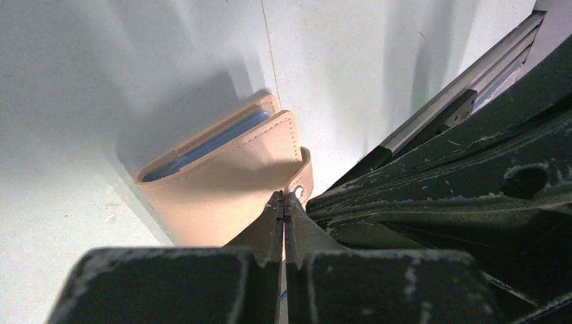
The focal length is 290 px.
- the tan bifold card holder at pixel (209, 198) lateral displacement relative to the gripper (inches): 1.4 to the left
